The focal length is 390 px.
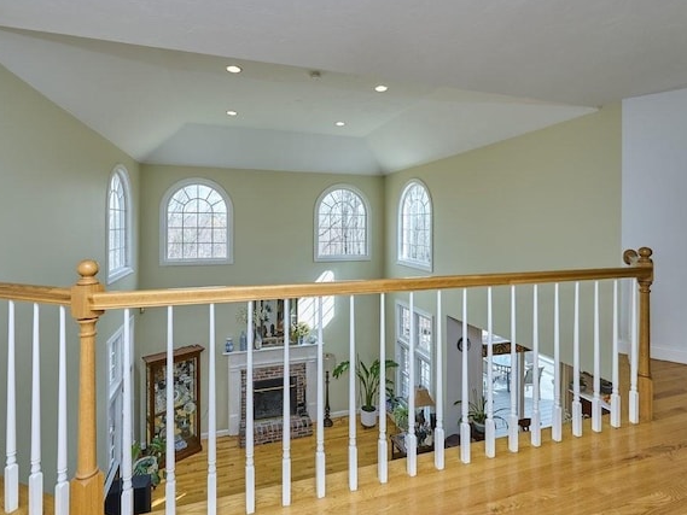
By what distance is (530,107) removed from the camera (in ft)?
13.3

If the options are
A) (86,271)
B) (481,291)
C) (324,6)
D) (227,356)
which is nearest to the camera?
(86,271)

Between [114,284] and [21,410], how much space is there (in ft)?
8.53

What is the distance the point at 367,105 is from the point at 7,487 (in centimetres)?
485

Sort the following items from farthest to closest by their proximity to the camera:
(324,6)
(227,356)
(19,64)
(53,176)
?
1. (227,356)
2. (53,176)
3. (19,64)
4. (324,6)

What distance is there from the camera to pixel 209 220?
7127 millimetres

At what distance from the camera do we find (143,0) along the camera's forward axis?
1.76m

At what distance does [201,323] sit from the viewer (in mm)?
7045

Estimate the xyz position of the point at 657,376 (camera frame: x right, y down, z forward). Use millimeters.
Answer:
(2491, 946, 3204)

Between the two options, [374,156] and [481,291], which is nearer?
[481,291]

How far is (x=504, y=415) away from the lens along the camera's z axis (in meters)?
7.05

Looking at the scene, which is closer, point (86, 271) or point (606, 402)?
point (86, 271)

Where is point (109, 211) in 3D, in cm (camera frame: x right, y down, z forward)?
(-296, -58, 481)

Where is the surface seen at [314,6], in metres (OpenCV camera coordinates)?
(-0.14, -1.22, 1.86)

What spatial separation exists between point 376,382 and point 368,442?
111 cm

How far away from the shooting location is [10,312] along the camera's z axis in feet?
5.00

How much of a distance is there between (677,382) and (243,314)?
241 inches

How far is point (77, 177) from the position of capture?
147 inches

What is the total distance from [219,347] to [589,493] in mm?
6406

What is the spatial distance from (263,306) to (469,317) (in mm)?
3791

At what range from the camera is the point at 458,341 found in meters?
6.10

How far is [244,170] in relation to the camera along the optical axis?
7.15 m

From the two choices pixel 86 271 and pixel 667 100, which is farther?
pixel 667 100
